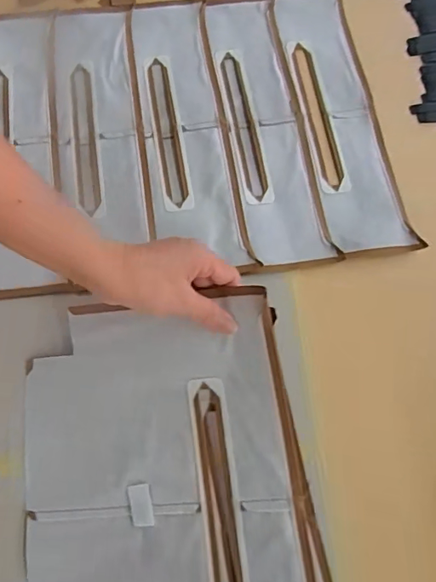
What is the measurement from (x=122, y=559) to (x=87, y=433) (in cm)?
10.5

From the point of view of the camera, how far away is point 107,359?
446mm

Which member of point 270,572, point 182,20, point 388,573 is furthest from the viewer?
point 182,20

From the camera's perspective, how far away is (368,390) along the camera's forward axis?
0.534 metres

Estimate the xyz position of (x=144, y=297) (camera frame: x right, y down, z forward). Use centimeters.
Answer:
(-6.0, 0.3, 36.9)

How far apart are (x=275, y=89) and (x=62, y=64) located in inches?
9.84

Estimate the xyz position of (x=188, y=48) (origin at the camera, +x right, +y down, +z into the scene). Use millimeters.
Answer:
(-39, -289, 550)

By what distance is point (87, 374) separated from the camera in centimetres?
44.9

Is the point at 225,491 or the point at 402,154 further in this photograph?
the point at 402,154

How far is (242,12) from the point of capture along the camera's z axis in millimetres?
582

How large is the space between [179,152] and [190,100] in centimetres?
6.3

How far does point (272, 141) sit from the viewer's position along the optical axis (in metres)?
0.546

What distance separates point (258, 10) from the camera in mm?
584

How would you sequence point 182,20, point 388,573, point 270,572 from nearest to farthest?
point 270,572 → point 388,573 → point 182,20

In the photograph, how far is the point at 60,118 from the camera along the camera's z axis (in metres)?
0.506

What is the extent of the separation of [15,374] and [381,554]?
0.372m

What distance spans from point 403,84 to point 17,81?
0.448m

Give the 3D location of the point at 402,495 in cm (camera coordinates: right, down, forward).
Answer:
(16.3, 18.7, 51.8)

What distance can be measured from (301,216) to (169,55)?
24.3 cm

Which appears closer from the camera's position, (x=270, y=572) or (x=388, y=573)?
(x=270, y=572)

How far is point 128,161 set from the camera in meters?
0.507

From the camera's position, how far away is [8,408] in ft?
1.466

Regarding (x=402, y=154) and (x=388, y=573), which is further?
(x=402, y=154)
